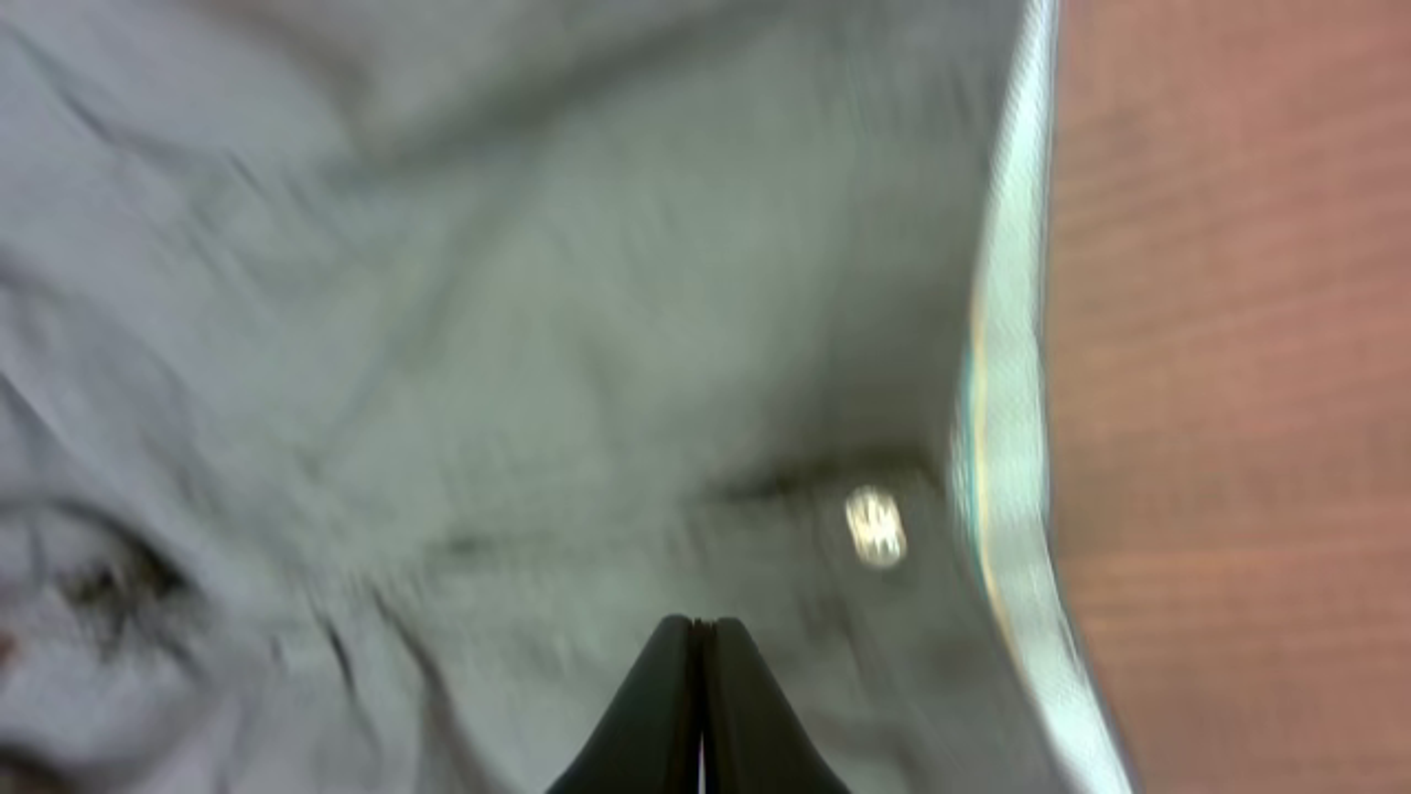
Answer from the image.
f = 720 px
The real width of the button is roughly 1.6cm.
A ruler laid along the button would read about 2.7cm.
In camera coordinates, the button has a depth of 22.3cm.
